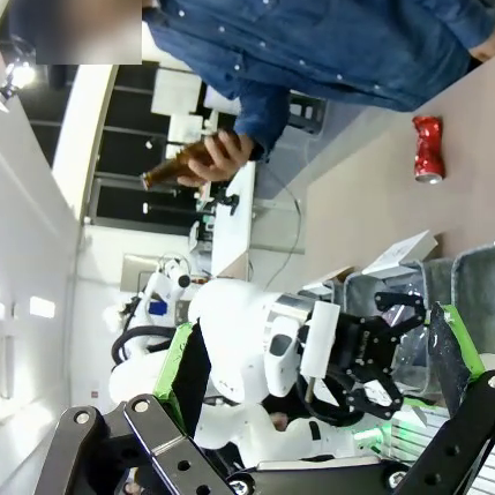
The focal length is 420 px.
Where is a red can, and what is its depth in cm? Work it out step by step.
Position in the image: (428, 149)
Endpoints: (428, 116), (430, 182)
Apparent size = √((430 − 428)² + (182 − 116)²) = 66 px
Actual size ≈ 12.7 cm
Distance from the camera = focal length × actual size ÷ apparent size = 420 × 12.7 ÷ 66 = 80.8 cm
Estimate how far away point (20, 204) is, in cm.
305.3
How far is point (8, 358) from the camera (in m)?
2.633
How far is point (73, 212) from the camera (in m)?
5.241
